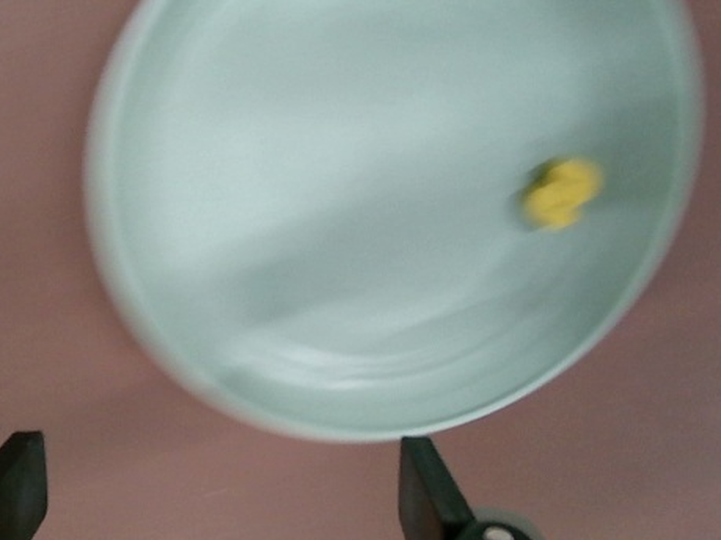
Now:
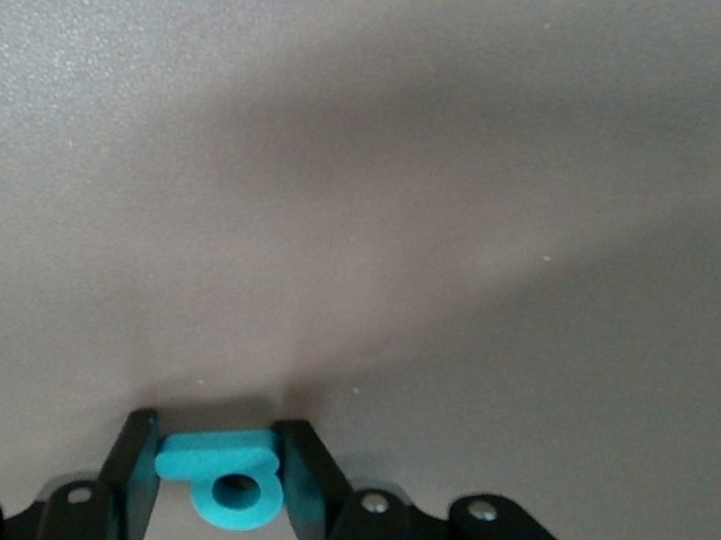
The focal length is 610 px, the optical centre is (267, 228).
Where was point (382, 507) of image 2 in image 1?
on the gripper
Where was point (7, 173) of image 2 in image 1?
out of view
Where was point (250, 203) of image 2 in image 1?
out of view
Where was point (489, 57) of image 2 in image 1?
out of view
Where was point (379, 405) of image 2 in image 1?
out of view
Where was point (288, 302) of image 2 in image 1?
out of view
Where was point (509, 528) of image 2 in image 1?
on the gripper
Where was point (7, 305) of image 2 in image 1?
out of view
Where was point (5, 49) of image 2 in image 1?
out of view
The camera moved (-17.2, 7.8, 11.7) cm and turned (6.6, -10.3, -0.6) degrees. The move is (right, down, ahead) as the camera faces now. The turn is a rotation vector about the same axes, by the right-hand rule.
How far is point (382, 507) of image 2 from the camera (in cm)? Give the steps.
Match in image 1: it moves with the camera, so can't triangulate
Estimated depth ≈ 11.5 cm
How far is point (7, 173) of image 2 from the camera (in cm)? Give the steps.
Match in image 1: out of view, so can't triangulate
Estimated depth ≈ 14.2 cm
